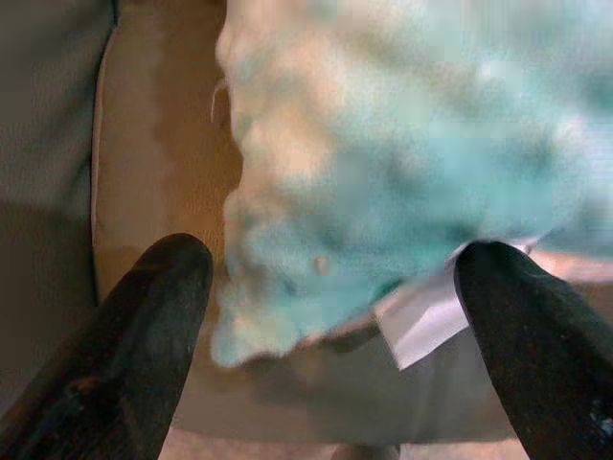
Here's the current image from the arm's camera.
More than 10 cm between the camera and the spot at (138,446)? Yes or no? No.
More than 30 cm between the camera and the spot at (171,34)? Yes or no? No.
More than 6.3 cm between the camera and the spot at (279,179)? Yes or no? Yes.
More than 30 cm between the camera and the spot at (113,35)? Yes or no? No.
More than 2.9 cm between the camera and the spot at (572,292)? Yes or no? Yes.
